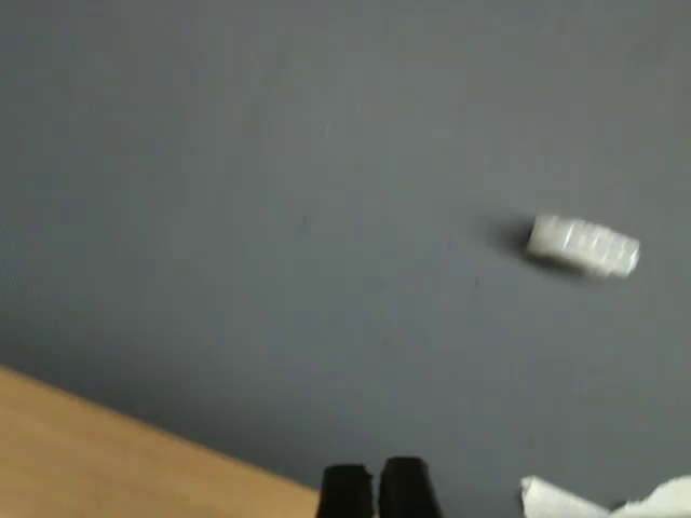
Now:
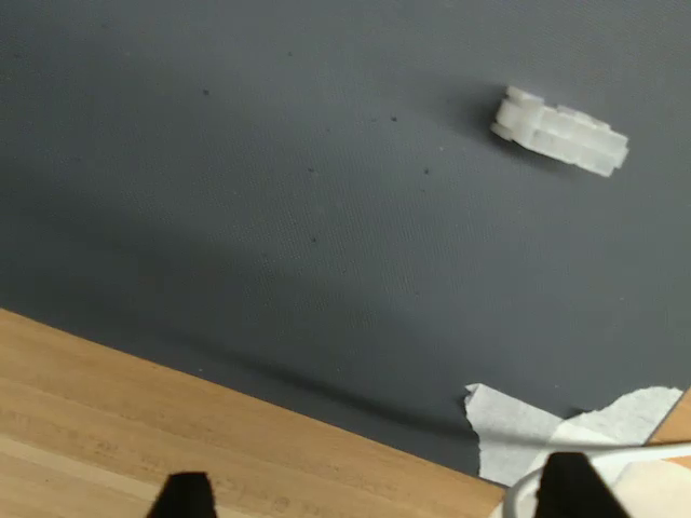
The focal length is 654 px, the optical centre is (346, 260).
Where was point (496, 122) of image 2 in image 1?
[532, 241]
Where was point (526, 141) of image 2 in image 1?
[561, 249]
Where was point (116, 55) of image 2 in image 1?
[242, 196]
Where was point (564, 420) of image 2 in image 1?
[611, 512]
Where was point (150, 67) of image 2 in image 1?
[267, 204]
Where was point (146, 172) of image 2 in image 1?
[256, 286]
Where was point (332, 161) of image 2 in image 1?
[403, 275]
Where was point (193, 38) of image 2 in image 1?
[301, 183]
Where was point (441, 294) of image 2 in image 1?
[495, 390]
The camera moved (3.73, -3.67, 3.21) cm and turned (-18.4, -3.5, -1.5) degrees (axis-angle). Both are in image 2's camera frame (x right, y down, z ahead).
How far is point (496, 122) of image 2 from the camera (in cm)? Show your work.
In image 1: (532, 241)
Lens distortion: small
With the camera's turn undone = (532, 241) rotated by (18.4, 3.5, 1.5) degrees = (593, 24)
Disparity in y = 24 - 122 = -98 px
Pixels from centre = 24 - 260 = -236 px
Depth = (focal length * move down - pixels from centre * move ahead) / disparity = (654 * (-3.67) - (-236) * 3.21) / (-98) = (-2400.18 - (-757.56)) / (-98) = -1642.62 / (-98) = 16.8 cm
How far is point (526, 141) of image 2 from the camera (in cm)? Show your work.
In image 1: (561, 249)
Lens distortion: small
With the camera's turn undone = (561, 249) rotated by (18.4, 3.5, 1.5) degrees = (624, 34)
Disparity in y = 34 - 141 = -107 px
Pixels from centre = 34 - 260 = -226 px
Depth = (focal length * move down - pixels from centre * move ahead) / disparity = (654 * (-3.67) - (-226) * 3.21) / (-107) = (-2400.18 - (-725.46)) / (-107) = -1674.72 / (-107) = 15.7 cm
